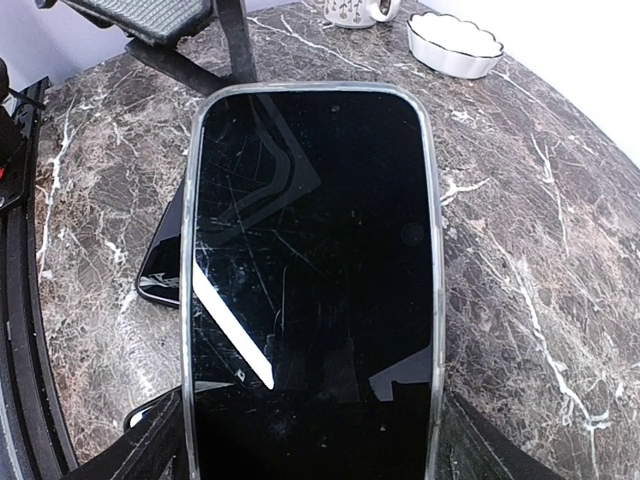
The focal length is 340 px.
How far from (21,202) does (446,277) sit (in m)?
0.415

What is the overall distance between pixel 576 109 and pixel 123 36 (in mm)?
733

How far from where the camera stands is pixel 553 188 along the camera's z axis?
0.965 ft

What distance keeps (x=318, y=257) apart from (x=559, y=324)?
0.242m

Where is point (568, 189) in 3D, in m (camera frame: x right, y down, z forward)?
(0.279, -0.056, 0.295)

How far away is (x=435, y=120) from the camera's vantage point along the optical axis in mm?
339

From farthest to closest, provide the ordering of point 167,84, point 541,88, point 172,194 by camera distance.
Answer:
point 541,88 → point 167,84 → point 172,194

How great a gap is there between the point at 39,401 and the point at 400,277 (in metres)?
0.267

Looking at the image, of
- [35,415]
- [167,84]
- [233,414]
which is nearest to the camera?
[233,414]

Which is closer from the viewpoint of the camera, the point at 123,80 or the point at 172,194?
the point at 172,194

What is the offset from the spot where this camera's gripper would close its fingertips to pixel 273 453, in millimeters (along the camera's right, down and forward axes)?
(-11, 8, -10)

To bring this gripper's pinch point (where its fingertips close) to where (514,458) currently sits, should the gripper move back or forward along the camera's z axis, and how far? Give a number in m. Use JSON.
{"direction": "back", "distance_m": 0.038}

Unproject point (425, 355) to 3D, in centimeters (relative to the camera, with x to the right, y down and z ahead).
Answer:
(3.2, 3.2, 8.8)

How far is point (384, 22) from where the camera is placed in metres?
0.476

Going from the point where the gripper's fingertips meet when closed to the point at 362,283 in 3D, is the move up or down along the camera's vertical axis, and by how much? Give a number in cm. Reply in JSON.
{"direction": "up", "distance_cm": 4.0}

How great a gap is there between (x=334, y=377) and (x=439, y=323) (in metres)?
0.033

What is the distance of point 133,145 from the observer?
314 mm

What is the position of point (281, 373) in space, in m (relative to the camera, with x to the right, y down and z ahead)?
(-0.008, 0.036, 0.089)

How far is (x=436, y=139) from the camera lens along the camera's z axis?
0.323 metres

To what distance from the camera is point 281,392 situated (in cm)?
8.7

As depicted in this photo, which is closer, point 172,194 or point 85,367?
point 85,367

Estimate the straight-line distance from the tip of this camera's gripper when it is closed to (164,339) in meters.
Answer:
0.157

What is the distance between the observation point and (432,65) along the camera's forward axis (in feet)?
1.271

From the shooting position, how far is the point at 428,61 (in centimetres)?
38.7

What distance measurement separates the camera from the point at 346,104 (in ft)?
0.328

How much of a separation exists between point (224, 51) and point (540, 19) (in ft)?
1.648

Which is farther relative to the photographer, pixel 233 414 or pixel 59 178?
pixel 59 178
